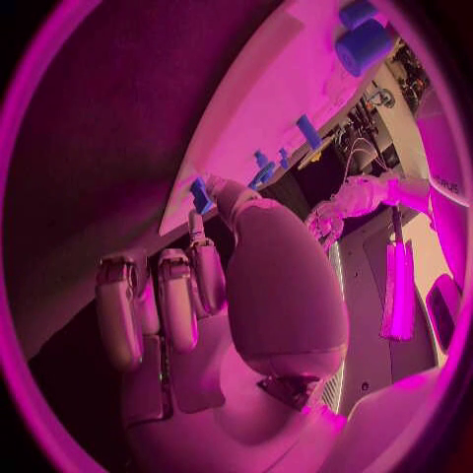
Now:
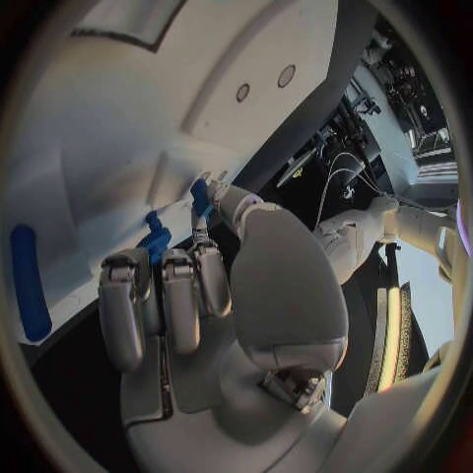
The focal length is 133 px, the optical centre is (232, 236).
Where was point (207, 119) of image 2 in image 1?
[319, 116]
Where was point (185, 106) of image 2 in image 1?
[318, 110]
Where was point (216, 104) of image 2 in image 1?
[323, 112]
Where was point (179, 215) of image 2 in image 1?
[279, 158]
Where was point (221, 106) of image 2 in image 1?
[323, 112]
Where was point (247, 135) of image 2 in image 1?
[319, 123]
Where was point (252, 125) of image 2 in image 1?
[322, 119]
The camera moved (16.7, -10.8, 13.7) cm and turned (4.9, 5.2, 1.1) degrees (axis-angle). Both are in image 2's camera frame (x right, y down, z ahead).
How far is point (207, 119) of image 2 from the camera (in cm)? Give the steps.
Match in image 1: (319, 116)
Lens distortion: too large to triangulate
Estimated depth ~ 8.0 cm
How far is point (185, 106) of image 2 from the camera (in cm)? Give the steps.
Match in image 1: (318, 110)
Lens distortion: too large to triangulate
Estimated depth ~ 6.5 cm
